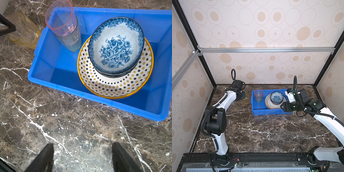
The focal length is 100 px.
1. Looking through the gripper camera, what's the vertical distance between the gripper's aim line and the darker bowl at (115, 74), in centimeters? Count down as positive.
-1.4
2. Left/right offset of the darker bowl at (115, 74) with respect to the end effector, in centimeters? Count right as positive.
+7.6
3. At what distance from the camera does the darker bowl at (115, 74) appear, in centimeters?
23.1
